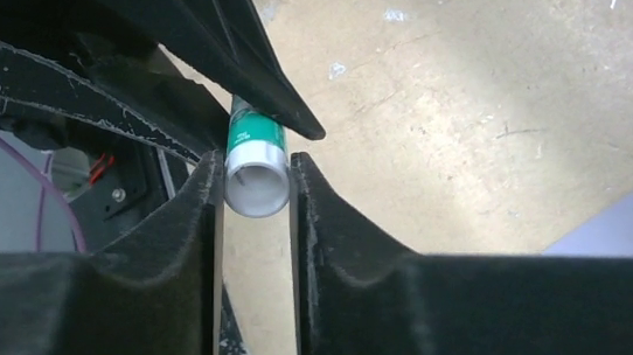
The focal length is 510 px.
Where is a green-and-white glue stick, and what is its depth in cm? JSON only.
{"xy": [256, 137], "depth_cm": 15.3}
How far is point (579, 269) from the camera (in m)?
0.034
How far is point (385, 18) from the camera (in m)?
0.452
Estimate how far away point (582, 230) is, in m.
0.324
